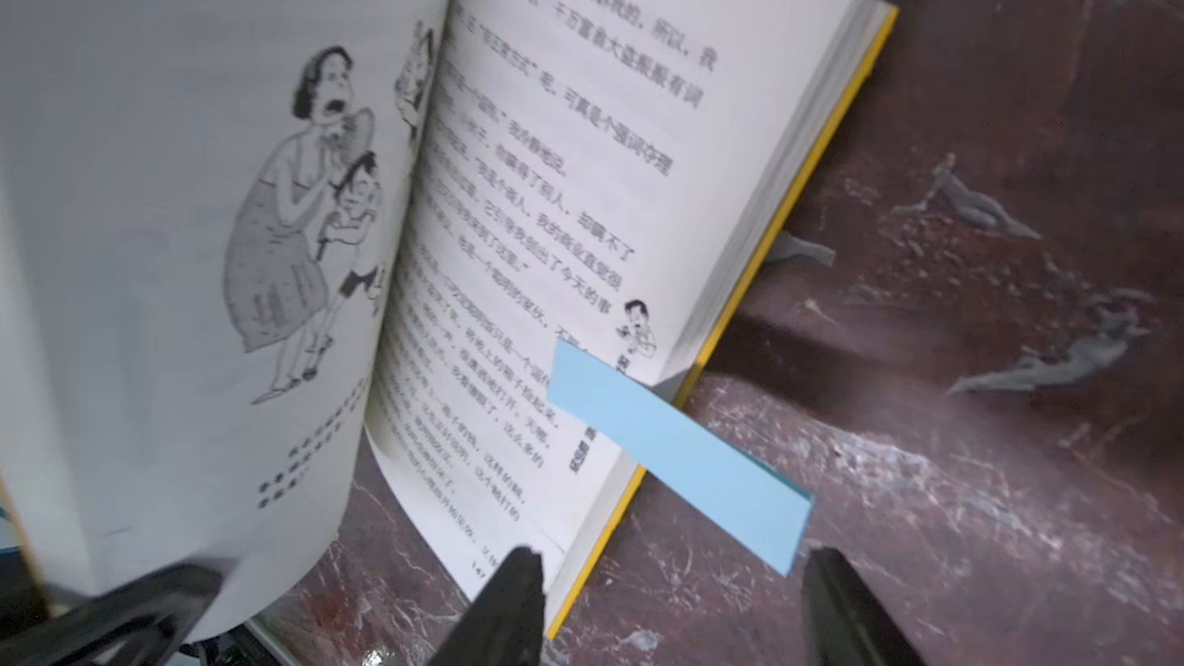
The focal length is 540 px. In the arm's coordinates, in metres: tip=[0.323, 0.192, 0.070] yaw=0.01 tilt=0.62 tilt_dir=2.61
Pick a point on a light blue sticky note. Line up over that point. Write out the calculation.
Light blue sticky note: pixel (722, 480)
Spot straight below the gripper: (744, 491)
Error right in the image: about -0.005 m
Error up in the image: about 0.000 m
Image right, in the arm's axes = (cos(yaw), sin(yaw)) = (cos(0.01), sin(0.01)) = (1.000, 0.010)
Image up, in the arm's axes = (-sin(yaw), cos(yaw)) = (-0.010, 1.000)
Move = error right * image right + error up * image up = -0.005 * (1.000, 0.010) + 0.000 * (-0.010, 1.000) = (-0.005, 0.000) m
Goal = tip + move = (0.323, 0.192) + (-0.005, 0.000) = (0.318, 0.192) m
Length of the move = sqrt((-0.005)^2 + 0.000^2) = 0.005 m
Lined up before moving (within 0.02 m)? 0.005 < 0.02, so yes
